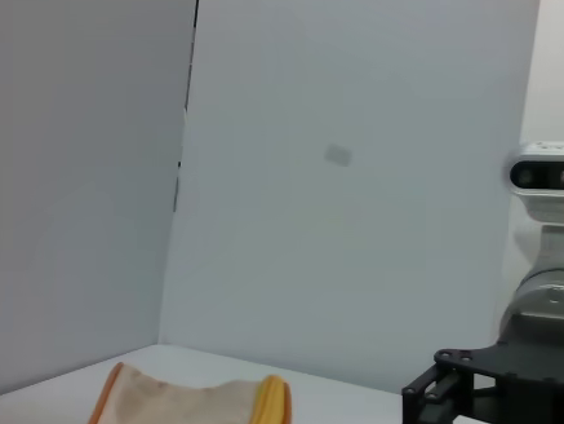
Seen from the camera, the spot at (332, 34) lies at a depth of 94.7 cm.
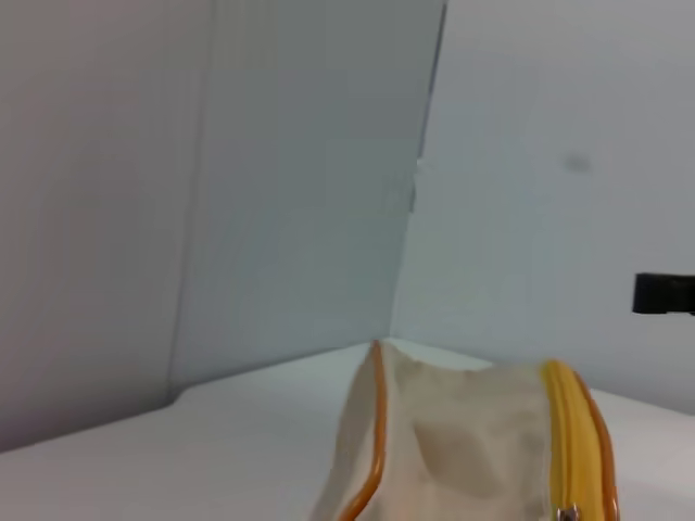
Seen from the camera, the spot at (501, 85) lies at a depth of 84.7 cm.
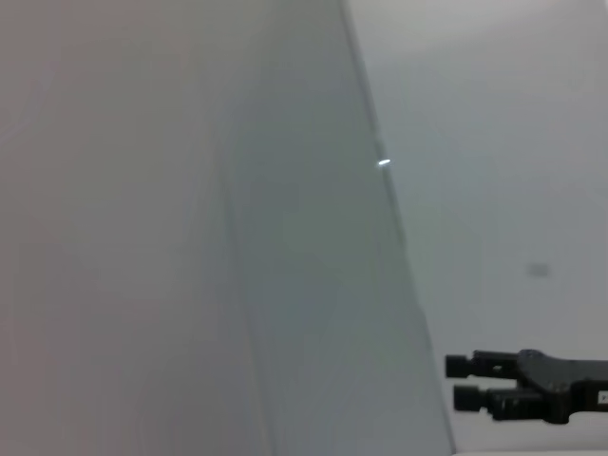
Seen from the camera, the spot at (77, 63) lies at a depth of 58.8 cm.
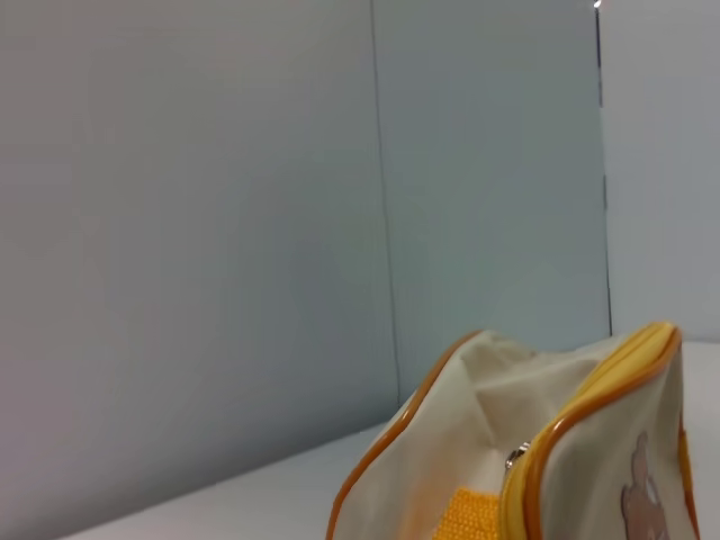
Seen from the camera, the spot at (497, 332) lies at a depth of 78.1 cm.
